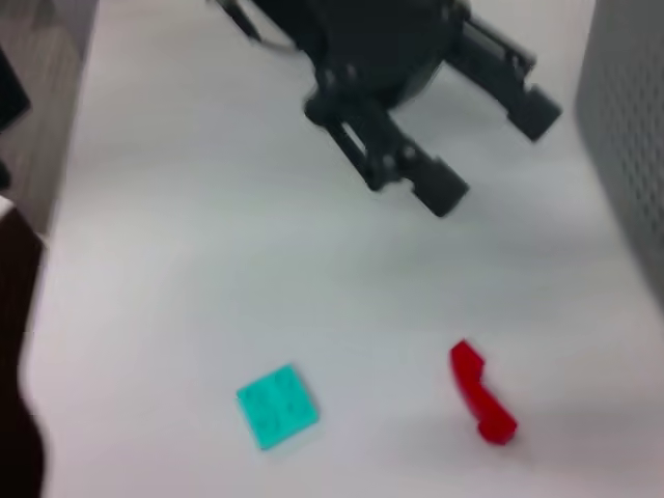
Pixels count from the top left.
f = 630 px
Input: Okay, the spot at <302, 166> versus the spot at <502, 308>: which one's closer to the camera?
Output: the spot at <502, 308>
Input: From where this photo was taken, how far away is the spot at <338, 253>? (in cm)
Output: approximately 36.9 cm
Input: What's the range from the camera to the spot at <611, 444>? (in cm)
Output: approximately 29.0 cm
